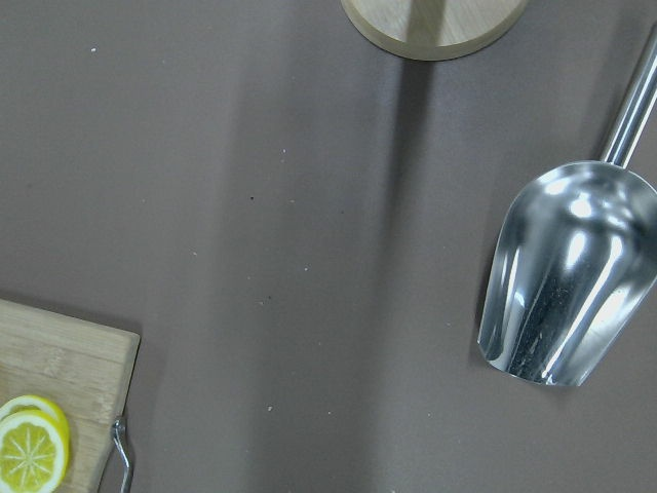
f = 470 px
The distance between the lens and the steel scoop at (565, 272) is 11.8 in.
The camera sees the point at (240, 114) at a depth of 14.4 in.
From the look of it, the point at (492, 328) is 12.3 in from the camera.
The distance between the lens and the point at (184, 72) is 14.8 in.
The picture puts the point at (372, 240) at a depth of 13.6 in.
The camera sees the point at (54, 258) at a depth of 14.7 in.
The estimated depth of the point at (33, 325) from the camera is 13.8 in.
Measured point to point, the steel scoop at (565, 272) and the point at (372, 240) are 5.1 in apart.
